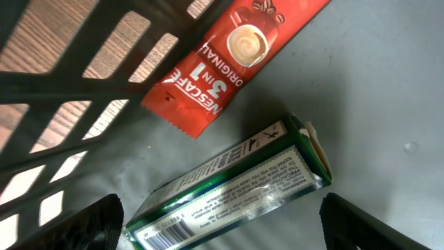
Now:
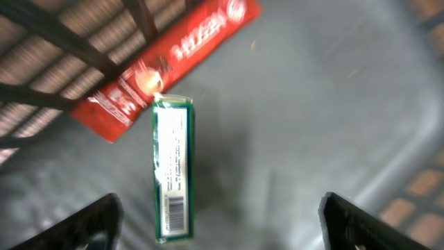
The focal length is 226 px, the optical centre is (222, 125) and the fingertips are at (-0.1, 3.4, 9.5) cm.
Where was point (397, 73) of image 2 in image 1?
out of view
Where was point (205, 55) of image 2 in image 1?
out of view
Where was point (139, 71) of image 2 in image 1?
[231, 29]
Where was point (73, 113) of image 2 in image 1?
[145, 100]
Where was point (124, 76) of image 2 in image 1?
[208, 39]
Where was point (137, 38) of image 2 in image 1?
out of view
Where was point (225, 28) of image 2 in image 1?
out of view
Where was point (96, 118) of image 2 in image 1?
[174, 105]
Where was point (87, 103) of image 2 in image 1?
[161, 85]
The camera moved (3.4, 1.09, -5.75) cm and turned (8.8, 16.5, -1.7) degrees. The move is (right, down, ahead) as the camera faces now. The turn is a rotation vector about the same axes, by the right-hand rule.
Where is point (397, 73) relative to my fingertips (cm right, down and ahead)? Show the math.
Match in image 1: out of view, so can't triangulate
Depth by eye ≈ 20.4 cm
Right of the camera ≈ 16.1 cm
Down from the camera ≈ -4.8 cm
Offset = (right, down, depth) - fingertips = (16.1, -4.8, 20.4) - (-0.1, 3.4, 9.5) = (16.2, -8.2, 10.9) cm
Between the fingers? no
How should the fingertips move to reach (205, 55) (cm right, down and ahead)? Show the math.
Match in image 1: out of view, so can't triangulate
Depth by eye ≈ 17.0 cm
Right of the camera = (x - centre x) × depth / focal length = (205 - 222) × 17.0 / 226 = -1.3 cm
Down from the camera = (y - centre y) × depth / focal length = (55 - 125) × 17.0 / 226 = -5.3 cm
Offset = (right, down, depth) - fingertips = (-1.3, -5.3, 17.0) - (-0.1, 3.4, 9.5) = (-1.2, -8.7, 7.5) cm
Between the fingers? no
